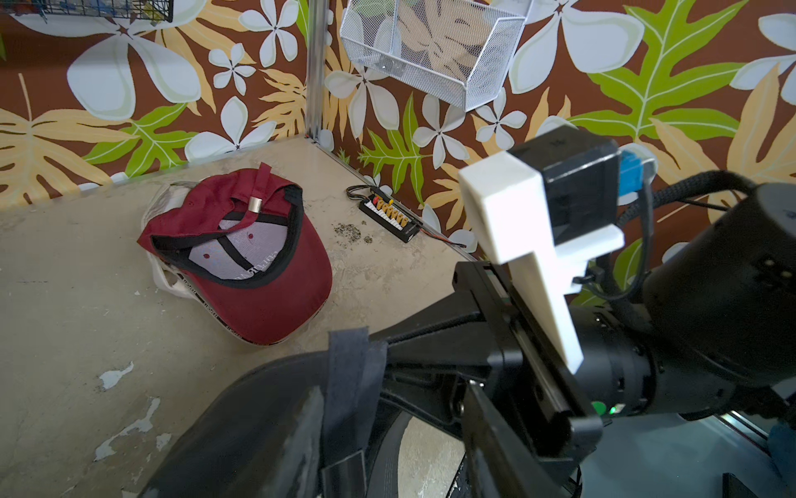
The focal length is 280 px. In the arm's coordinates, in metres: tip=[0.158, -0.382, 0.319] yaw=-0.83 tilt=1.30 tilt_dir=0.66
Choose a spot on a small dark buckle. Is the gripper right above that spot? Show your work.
Small dark buckle: pixel (343, 472)
Spot straight below the gripper: (371, 437)
Offset right in the picture ≈ -0.009 m
Offset up in the picture ≈ -0.011 m
Picture right, in the arm's axes = (cos(yaw), sin(yaw)) = (cos(-0.83), sin(-0.83)) = (0.675, -0.738)
Picture up, in the arm's axes = (-sin(yaw), cos(yaw)) = (0.738, 0.675)
Move = offset right × picture right + offset up × picture up = -0.009 × (0.675, -0.738) + (-0.011) × (0.738, 0.675) = (-0.014, -0.001) m
Goal = tip + move = (0.158, -0.382) + (-0.014, -0.001) = (0.144, -0.383) m
Length of the move = √((-0.014)² + (-0.001)²) = 0.014 m
Lined up (within 0.02 m)? 0.014 < 0.02, so yes
